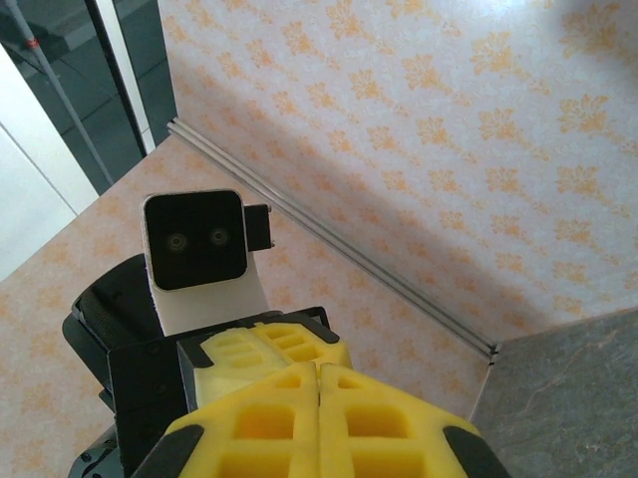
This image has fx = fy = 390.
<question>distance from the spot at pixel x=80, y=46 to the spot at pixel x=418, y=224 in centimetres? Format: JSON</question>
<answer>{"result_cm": 264.8}</answer>
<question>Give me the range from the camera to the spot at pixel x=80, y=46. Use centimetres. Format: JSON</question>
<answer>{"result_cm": 241.2}</answer>
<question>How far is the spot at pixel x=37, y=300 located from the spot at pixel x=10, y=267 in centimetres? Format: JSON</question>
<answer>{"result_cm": 208.4}</answer>
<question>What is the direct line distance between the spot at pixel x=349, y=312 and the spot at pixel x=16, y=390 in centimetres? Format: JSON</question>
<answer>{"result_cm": 65.9}</answer>
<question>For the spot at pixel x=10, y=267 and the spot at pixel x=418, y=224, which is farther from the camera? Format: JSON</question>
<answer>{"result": "spot at pixel x=10, y=267"}</answer>
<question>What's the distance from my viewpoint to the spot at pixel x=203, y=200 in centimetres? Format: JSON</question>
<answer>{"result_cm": 16.8}</answer>
